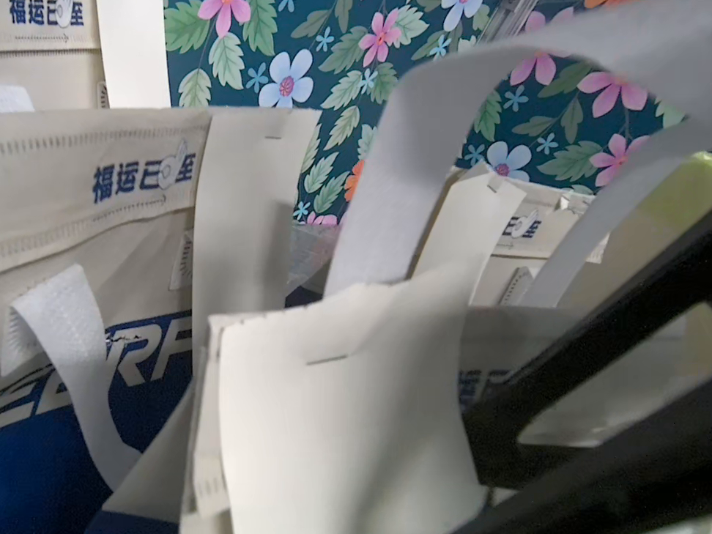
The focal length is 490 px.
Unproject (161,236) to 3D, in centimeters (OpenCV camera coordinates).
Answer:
(-7.4, -1.2, 17.8)

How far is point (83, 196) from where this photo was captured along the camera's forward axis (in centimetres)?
12.6

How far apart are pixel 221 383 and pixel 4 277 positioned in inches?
2.91

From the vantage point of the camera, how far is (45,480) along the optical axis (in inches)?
6.45

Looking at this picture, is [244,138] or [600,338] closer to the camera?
[600,338]

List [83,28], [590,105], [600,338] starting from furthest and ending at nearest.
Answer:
[590,105] > [83,28] > [600,338]

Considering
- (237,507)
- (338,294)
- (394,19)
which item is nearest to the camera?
(237,507)

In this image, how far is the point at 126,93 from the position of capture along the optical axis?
0.27 metres

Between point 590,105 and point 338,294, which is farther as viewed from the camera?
point 590,105

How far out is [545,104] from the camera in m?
0.89

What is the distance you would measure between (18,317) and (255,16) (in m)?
0.56

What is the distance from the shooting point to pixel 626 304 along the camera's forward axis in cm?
12.6

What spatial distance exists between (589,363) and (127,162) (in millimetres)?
129

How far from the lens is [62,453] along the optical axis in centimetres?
17.0

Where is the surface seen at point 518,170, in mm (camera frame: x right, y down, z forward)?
(234, -133, 909)

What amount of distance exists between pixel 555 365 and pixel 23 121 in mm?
133

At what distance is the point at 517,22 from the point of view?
2.935ft

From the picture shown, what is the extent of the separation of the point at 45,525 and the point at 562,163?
0.84 metres

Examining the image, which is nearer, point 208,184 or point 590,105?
point 208,184

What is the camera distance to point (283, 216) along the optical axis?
22.6 centimetres

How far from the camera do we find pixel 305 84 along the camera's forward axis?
0.71 meters

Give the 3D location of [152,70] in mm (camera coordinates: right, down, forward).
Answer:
(-122, -111, 291)

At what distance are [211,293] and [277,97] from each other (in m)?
0.54
